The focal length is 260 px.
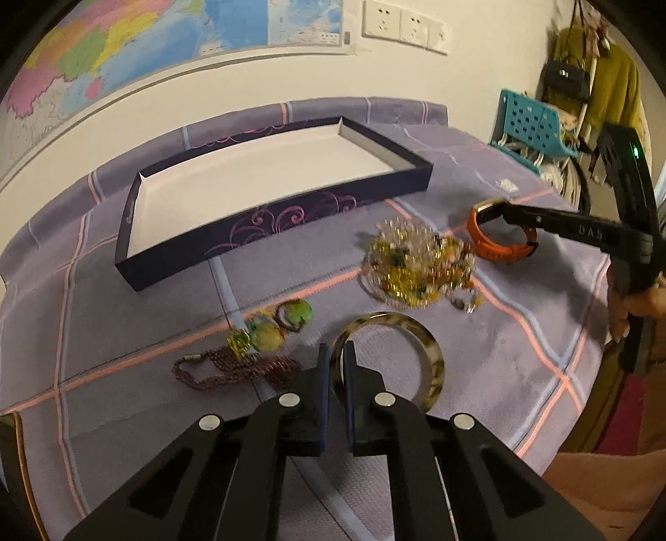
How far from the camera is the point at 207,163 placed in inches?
10.59

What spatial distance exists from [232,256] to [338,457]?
0.502 feet

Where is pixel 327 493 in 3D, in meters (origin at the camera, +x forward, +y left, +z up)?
(0.091, 0.003, -0.096)

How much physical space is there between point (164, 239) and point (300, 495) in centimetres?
22.1

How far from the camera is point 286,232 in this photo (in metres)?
0.199

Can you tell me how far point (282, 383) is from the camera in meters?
0.125

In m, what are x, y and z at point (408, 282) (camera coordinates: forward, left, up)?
(0.158, -0.048, 0.003)

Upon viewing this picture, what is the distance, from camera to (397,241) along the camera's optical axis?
0.544ft

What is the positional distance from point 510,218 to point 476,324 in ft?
0.398

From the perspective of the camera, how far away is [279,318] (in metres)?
0.147

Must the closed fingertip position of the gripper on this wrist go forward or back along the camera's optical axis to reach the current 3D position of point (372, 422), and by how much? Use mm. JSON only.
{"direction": "back", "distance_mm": 63}

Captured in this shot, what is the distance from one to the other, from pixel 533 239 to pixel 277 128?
33.1cm

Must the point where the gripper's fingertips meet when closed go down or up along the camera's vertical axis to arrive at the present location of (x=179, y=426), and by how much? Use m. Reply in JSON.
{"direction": "down", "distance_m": 0.040}

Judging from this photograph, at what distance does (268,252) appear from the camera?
185 millimetres

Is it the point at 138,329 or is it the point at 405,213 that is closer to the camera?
the point at 138,329

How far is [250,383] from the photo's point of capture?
125 millimetres

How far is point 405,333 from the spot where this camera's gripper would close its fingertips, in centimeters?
4.6

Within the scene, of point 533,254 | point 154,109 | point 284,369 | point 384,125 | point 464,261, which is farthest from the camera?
point 384,125

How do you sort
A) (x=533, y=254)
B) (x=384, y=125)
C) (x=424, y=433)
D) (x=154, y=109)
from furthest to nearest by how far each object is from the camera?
(x=384, y=125), (x=154, y=109), (x=533, y=254), (x=424, y=433)

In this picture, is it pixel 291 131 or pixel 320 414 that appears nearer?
pixel 320 414

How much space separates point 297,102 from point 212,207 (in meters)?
0.278

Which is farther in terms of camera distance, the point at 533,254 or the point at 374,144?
the point at 374,144

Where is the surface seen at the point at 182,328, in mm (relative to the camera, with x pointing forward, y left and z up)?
(142, 97, -26)

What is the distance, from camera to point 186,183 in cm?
24.7

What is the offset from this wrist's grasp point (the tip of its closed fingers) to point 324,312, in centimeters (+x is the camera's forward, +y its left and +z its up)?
(2.4, 0.5, 2.0)

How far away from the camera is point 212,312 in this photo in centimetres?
15.1

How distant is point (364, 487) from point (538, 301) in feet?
0.620
